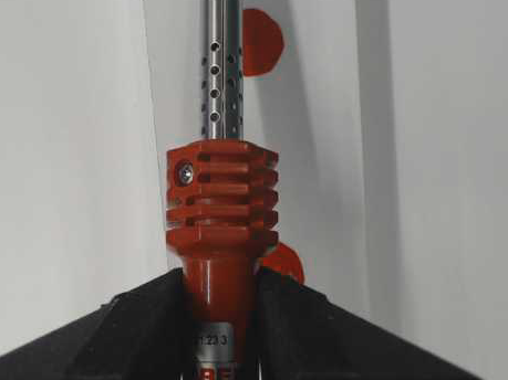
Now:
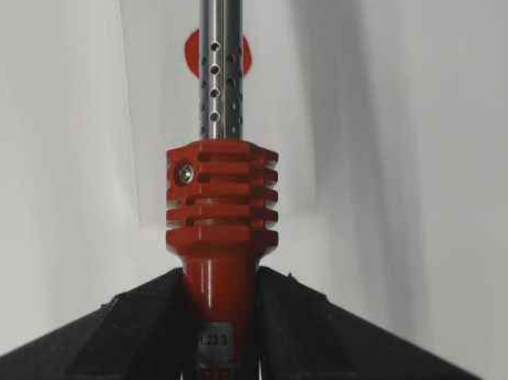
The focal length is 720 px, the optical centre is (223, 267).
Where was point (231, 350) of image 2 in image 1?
moved
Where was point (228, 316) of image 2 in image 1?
moved
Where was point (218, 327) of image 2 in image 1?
moved
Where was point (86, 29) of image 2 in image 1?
[129, 230]
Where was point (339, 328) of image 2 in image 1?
on the gripper
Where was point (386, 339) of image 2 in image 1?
on the gripper
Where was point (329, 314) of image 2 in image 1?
on the gripper
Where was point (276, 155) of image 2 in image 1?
on the gripper
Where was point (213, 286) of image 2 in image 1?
moved
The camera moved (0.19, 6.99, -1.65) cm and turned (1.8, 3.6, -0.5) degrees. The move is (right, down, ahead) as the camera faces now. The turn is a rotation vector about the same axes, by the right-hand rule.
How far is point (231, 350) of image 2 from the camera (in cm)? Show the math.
In image 1: it moved, so can't triangulate
Depth ≈ 14.5 cm
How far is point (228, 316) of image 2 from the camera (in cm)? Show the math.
In image 1: it moved, so can't triangulate
Depth ≈ 14.6 cm
